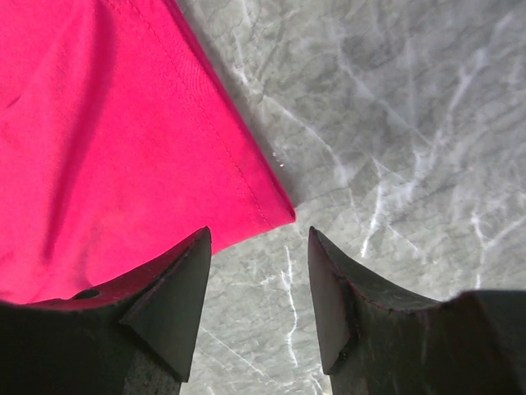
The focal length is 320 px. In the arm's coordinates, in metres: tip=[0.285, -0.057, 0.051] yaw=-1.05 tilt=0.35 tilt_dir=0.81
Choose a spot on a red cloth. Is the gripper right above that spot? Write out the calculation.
Red cloth: pixel (128, 150)
Where the gripper would land: (268, 193)
Gap right in the image ≈ -0.076 m
Gap up in the image ≈ 0.024 m
Image right, in the arm's axes = (cos(yaw), sin(yaw)) = (cos(-1.05), sin(-1.05)) = (0.498, -0.867)
Image up, in the arm's axes = (-sin(yaw), cos(yaw)) = (0.867, 0.498)
Move = gap right × image right + gap up × image up = -0.076 × (0.498, -0.867) + 0.024 × (0.867, 0.498) = (-0.017, 0.078) m
Target = tip + move = (0.285, -0.057) + (-0.017, 0.078) = (0.268, 0.021) m
Length of the move = √((-0.017)² + 0.078²) = 0.080 m
Lined up (within 0.02 m)? 0.080 ≥ 0.02, so no
